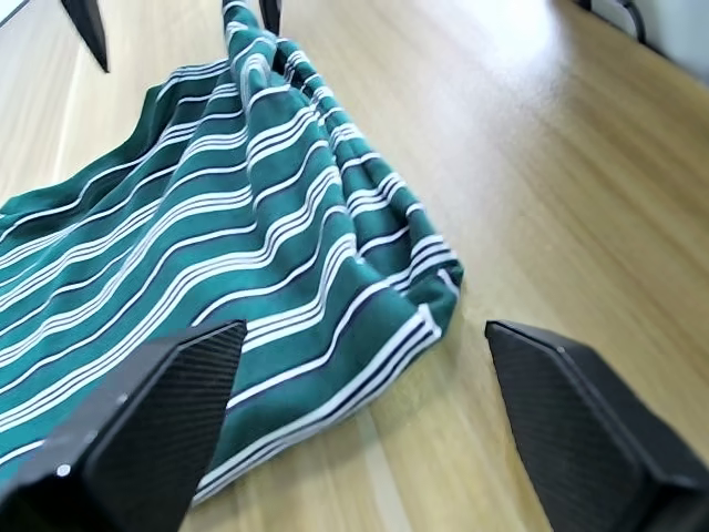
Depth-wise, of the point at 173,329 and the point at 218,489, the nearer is the point at 218,489.
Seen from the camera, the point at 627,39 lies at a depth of 12.0 cm.
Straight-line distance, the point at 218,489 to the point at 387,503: 5.6 cm.
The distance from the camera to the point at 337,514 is 9.7 cm.
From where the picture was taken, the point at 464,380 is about 9.8 cm away.
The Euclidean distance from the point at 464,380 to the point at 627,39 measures 13.7 cm.
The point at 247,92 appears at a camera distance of 16.1 cm.
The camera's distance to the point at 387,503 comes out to 9.3 cm.
